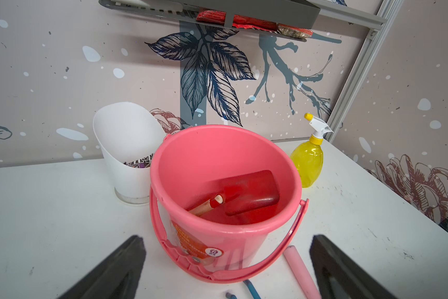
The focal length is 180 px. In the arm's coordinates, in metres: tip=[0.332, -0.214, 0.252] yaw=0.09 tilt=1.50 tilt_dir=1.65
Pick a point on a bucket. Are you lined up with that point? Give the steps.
Bucket: at (208, 153)
Where the gripper would land if it went straight down: below the image
Gap right in the image ≈ -0.024 m
Gap up in the image ≈ 0.227 m
Image right, in the arm's axes = (cos(yaw), sin(yaw)) = (cos(0.09), sin(0.09)) = (0.996, 0.090)
Image up, in the arm's axes = (-sin(yaw), cos(yaw)) = (-0.090, 0.996)
Move = gap right × image right + gap up × image up = -0.024 × (0.996, 0.090) + 0.227 × (-0.090, 0.996) = (-0.044, 0.224) m
Target = tip + move = (0.332, -0.214) + (-0.044, 0.224) = (0.288, 0.010) m
Distance to move = √((-0.044)² + 0.224²) = 0.228 m
Lined up (within 0.02 m)? 0.228 ≥ 0.02, so no
